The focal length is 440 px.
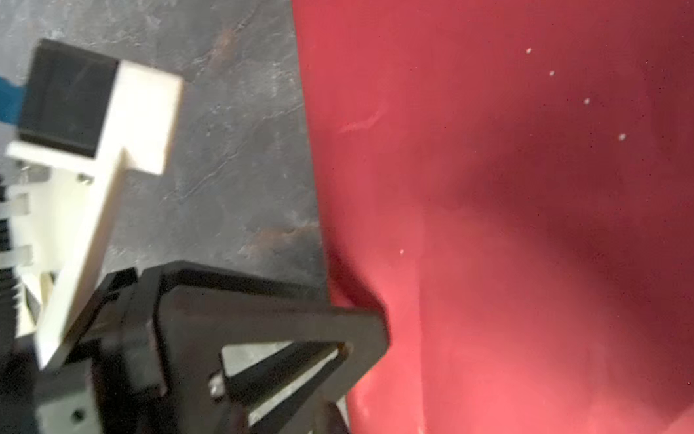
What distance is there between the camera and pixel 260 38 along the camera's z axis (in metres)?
0.21

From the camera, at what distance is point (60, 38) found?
31.1cm

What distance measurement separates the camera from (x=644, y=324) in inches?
5.12

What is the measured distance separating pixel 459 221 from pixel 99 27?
28.0 cm

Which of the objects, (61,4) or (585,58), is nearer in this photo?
(585,58)

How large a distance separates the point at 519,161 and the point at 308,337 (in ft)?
0.27

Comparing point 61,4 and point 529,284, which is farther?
point 61,4

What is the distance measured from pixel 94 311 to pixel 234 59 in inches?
5.42

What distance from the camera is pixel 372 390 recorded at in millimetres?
177

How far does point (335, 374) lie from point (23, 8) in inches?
16.08

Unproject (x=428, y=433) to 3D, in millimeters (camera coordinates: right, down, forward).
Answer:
(26, 69, 166)

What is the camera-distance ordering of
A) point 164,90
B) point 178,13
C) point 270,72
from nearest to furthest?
point 164,90
point 270,72
point 178,13

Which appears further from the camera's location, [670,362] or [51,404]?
[670,362]

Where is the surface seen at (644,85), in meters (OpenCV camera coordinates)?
(0.075, -0.032, 0.124)

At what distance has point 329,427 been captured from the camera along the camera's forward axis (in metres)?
0.09

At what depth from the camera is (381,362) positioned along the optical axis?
173 mm

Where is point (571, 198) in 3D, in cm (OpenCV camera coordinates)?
(6.2, -0.6, 13.6)

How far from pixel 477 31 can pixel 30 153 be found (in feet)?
0.46

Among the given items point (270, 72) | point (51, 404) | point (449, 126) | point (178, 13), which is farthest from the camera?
point (178, 13)

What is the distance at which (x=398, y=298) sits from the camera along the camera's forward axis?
0.17m

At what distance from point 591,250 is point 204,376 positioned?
0.373ft

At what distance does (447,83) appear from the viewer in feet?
0.48

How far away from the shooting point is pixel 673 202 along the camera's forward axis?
0.408 ft
